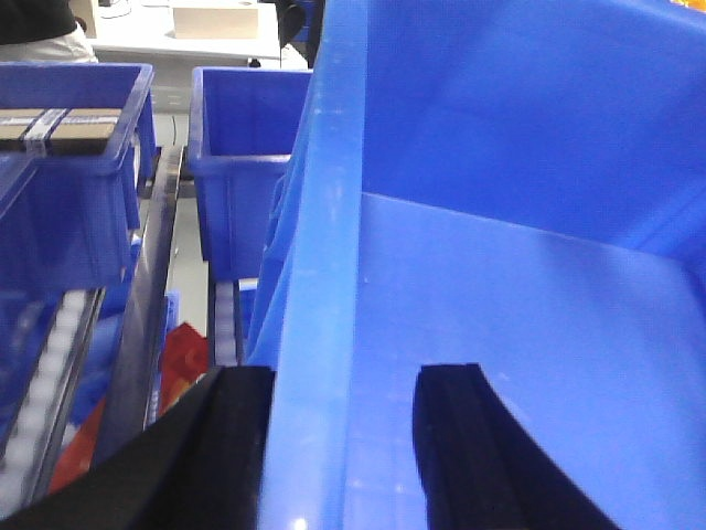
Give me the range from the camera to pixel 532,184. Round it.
about 0.35 m
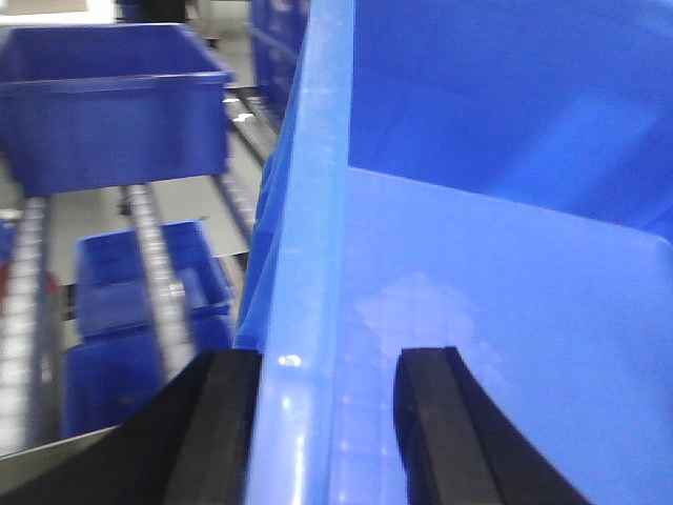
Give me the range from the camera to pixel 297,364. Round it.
about 0.10 m
